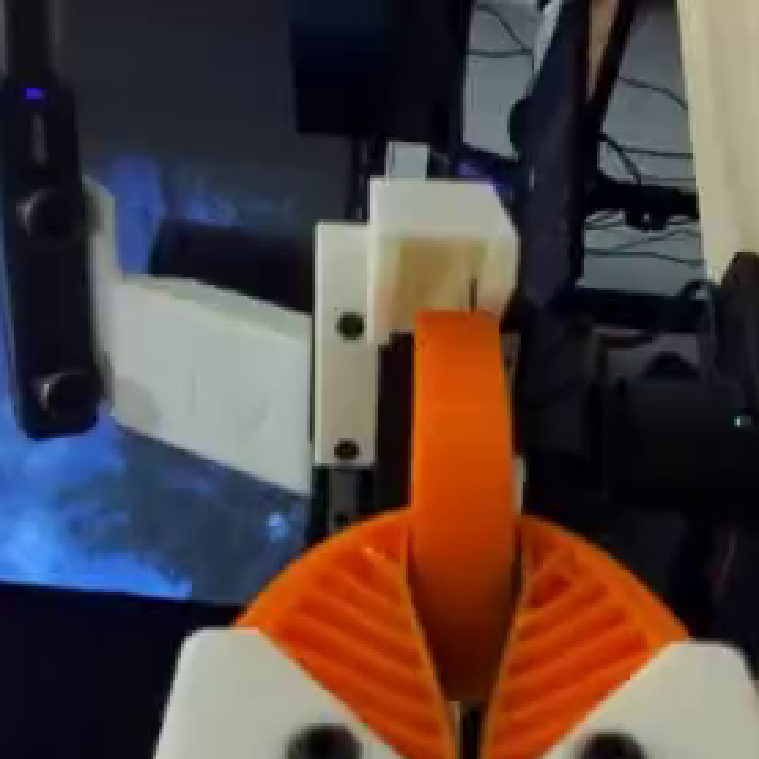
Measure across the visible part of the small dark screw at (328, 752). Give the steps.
Actual size ≈ 1.0 cm
Edges: (286, 752), (360, 752)
Size in the image = 360 − 286 = 74 px
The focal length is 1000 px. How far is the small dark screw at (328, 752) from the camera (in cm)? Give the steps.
Distance = focal length × actual size ÷ size in the image = 1000 × 1.0 ÷ 74 = 13.5 cm
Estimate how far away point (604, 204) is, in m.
1.076
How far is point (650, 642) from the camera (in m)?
0.164
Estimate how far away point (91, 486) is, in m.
2.385
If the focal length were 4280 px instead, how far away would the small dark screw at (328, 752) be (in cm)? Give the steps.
Distance = focal length × actual size ÷ size in the image = 4280 × 1.0 ÷ 74 = 57.8 cm
